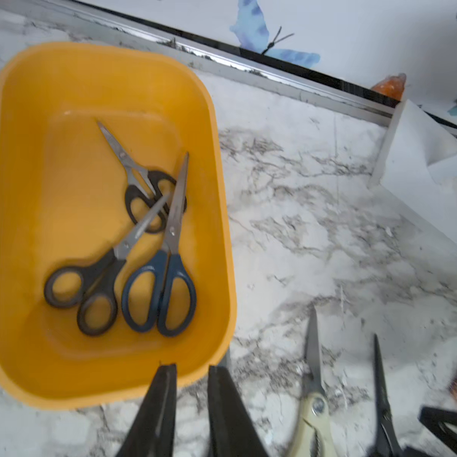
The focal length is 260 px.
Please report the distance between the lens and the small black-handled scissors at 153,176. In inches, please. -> 10.3 in
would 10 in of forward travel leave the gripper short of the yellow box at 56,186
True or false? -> false
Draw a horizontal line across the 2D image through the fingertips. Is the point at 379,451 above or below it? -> below
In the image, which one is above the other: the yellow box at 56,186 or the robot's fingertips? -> the yellow box at 56,186
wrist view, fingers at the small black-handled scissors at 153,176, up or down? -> up
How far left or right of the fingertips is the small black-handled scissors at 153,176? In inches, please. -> left 1.5 in
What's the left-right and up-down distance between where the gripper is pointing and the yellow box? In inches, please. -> left 5.0 in / up 0.6 in
